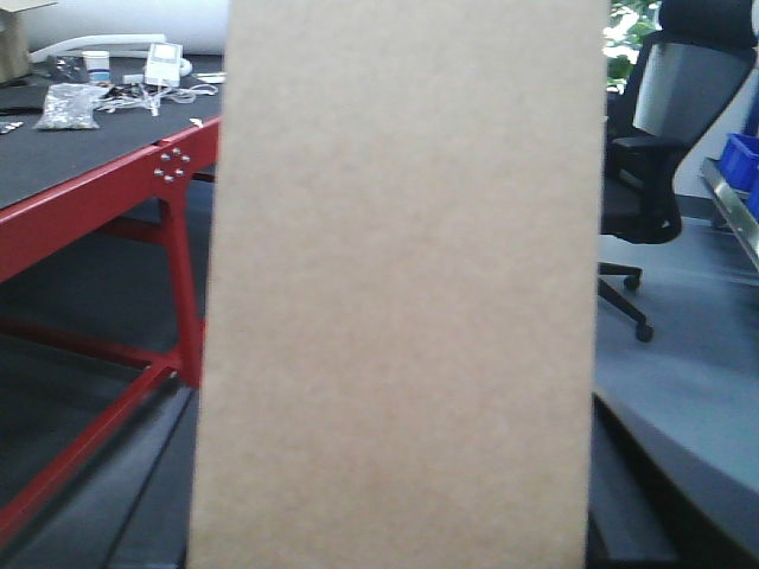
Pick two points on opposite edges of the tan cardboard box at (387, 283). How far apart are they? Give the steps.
Actual size ≈ 5.0 cm
Edge pixels: (210, 276), (594, 292)
Apparent size = sqrt((594 - 210)^2 + (292 - 276)^2) = 384 px
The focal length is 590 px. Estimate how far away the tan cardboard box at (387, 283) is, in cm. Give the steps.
Depth = focal length * actual size / apparent size = 590 * 5.0 / 384 = 7.7 cm
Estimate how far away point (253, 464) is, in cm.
7.6
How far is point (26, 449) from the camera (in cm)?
152.3
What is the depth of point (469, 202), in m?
0.077
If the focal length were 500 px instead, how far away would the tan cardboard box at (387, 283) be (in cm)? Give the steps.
Depth = focal length * actual size / apparent size = 500 * 5.0 / 384 = 6.5 cm
